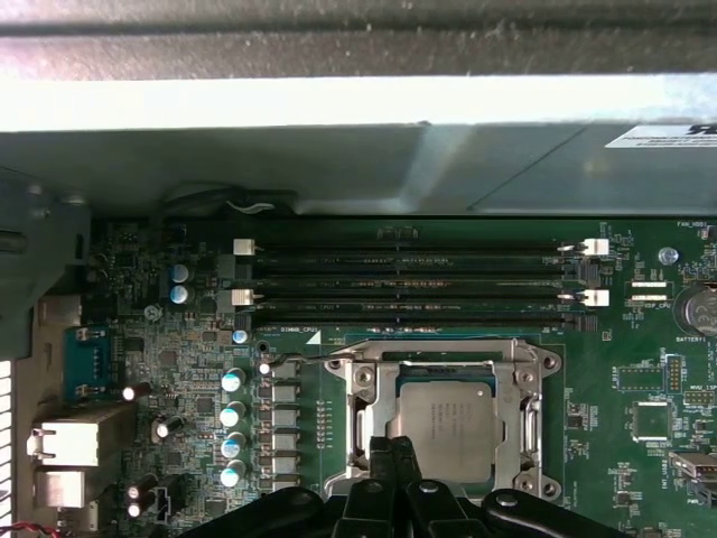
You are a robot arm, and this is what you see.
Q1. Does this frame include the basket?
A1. No

Q2. Point to a thin metal locking lever, then give the depth in cm.
A2. <316, 358>, 19.2 cm

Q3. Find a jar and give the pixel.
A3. Can't see any jar

